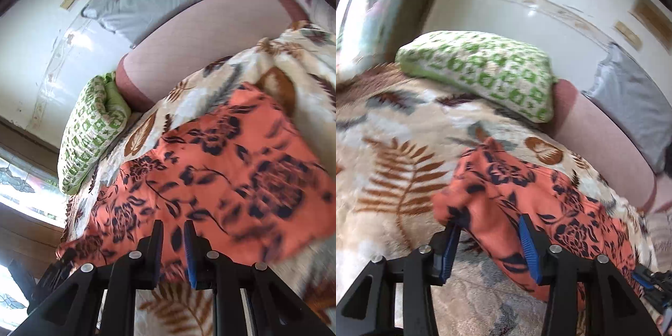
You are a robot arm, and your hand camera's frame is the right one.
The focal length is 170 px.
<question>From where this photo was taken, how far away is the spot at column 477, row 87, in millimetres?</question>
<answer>408 millimetres.</answer>
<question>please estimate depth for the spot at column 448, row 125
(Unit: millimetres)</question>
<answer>307 millimetres.</answer>
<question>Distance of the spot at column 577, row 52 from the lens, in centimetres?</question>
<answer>61.6 centimetres.</answer>
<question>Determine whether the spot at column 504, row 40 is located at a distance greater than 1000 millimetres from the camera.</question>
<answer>No.</answer>
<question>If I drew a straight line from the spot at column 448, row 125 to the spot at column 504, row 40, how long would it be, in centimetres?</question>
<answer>38.4 centimetres.</answer>
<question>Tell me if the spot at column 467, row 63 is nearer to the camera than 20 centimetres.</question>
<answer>No.</answer>
